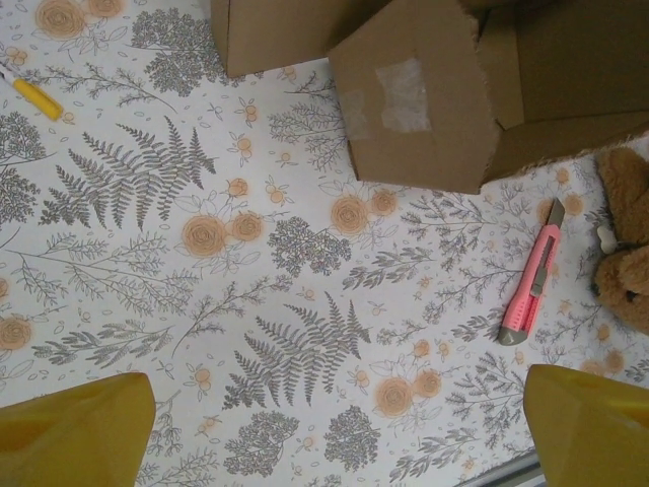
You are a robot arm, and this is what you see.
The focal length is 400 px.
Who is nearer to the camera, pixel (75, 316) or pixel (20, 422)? pixel (20, 422)
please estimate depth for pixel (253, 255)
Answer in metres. 0.387
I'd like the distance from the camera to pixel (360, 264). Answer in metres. 0.416
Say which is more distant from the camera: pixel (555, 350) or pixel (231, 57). pixel (555, 350)
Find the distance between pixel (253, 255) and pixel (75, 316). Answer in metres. 0.163
